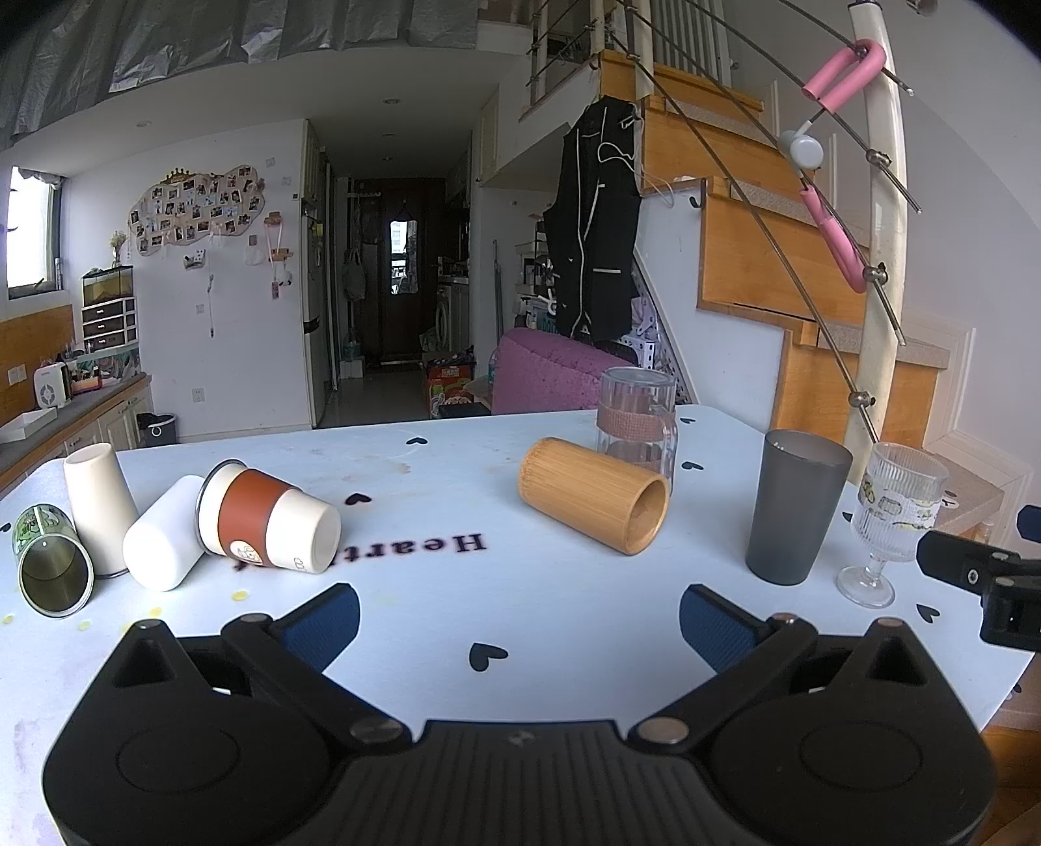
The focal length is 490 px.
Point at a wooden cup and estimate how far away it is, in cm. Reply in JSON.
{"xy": [598, 494], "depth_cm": 38.1}
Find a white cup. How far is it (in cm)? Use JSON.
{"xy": [161, 545], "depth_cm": 29.3}
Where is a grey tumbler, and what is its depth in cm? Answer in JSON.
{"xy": [804, 468], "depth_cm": 30.5}
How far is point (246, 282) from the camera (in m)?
2.35
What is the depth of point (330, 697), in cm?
6.6
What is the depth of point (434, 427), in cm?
68.3
